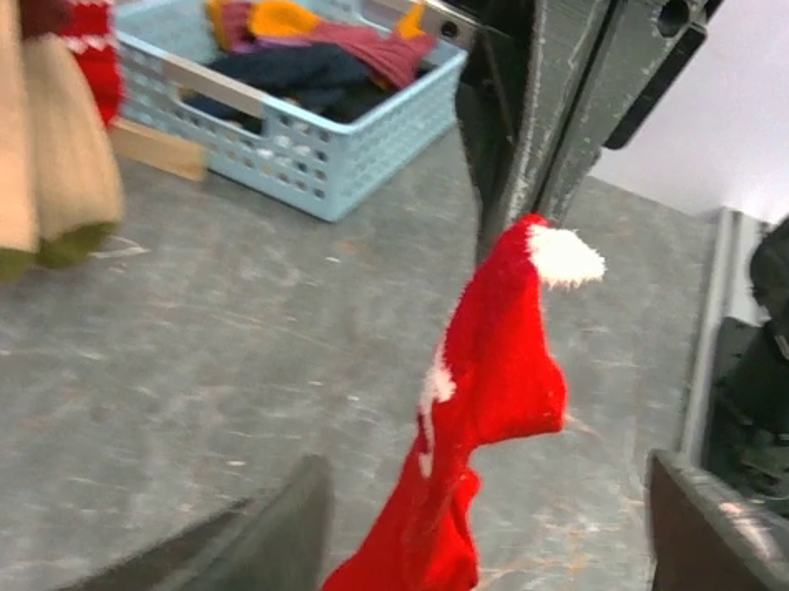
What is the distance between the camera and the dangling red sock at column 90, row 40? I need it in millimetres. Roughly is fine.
Roughly 402 mm from the viewpoint.
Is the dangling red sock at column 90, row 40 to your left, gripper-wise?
Yes.
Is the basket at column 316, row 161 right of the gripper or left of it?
Easy: left.
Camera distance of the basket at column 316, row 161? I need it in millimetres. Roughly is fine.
Depth: 505 mm.
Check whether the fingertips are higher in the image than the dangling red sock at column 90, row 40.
No.
